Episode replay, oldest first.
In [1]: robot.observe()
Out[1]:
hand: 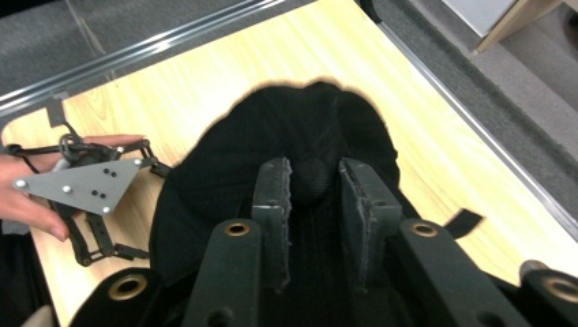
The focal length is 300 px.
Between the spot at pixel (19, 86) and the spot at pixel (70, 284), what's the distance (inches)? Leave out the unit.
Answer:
48.5
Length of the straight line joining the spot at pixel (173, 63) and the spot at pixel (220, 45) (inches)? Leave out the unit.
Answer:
3.2
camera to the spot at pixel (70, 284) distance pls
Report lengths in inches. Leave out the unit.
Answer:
13.3
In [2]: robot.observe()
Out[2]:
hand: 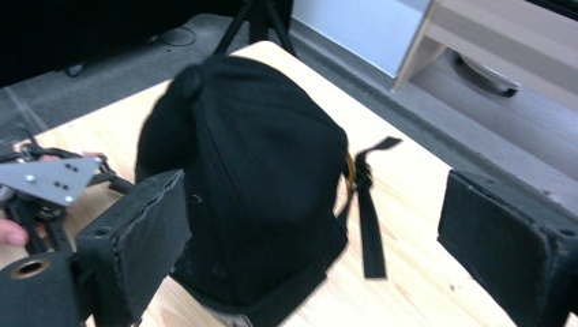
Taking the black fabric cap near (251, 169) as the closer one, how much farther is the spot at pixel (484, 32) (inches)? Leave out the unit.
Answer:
40.2
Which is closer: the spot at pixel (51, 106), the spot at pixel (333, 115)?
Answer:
spot at pixel (333, 115)
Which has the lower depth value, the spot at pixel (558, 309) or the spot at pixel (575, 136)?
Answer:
spot at pixel (558, 309)
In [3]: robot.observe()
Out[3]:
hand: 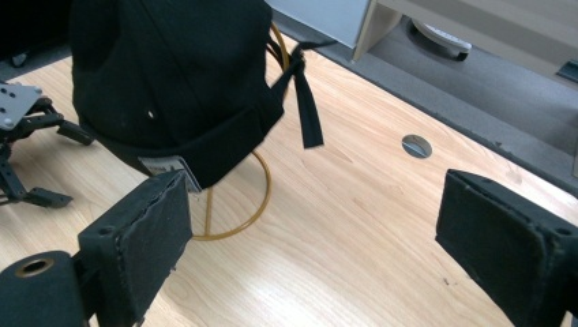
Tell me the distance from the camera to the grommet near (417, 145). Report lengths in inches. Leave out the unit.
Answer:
18.7
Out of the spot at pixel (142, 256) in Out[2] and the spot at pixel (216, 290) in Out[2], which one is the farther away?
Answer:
spot at pixel (216, 290) in Out[2]
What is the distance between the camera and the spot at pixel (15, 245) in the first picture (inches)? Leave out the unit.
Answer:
16.9
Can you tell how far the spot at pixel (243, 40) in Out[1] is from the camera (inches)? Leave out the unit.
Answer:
19.7
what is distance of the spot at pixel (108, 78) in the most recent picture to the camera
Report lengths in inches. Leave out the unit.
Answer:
7.0
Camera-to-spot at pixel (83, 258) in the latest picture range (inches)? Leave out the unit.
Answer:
2.4
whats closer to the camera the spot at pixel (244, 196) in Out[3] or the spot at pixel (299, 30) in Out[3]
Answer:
spot at pixel (244, 196) in Out[3]
